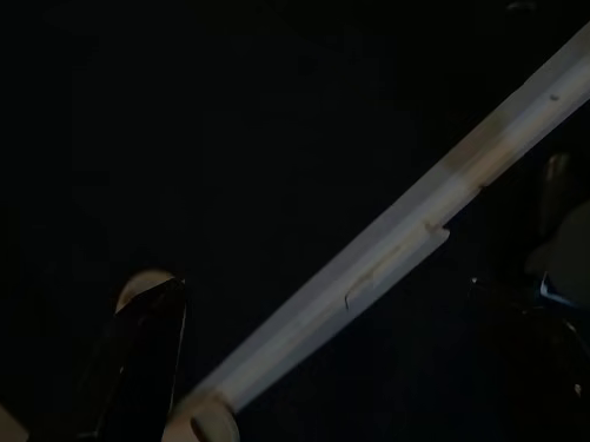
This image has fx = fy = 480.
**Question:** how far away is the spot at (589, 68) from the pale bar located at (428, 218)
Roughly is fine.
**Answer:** ~24 cm

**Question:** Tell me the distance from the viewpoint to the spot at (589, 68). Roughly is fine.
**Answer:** I'd say 53 cm.

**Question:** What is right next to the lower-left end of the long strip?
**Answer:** A small, rounded, tan-coloured thing is right by that end.

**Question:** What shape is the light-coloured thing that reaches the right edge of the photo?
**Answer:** It is long, narrow and mostly straight, like a strip or bar.

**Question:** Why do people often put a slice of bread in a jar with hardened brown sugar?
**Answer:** The sugar takes up moisture from the bread and becomes soft again.

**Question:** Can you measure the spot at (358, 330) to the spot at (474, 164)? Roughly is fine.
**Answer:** I get 24 cm.

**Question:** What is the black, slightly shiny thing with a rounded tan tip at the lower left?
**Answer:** It looks like one of the gripper's fingers, though the dark makes it hard to be certain.

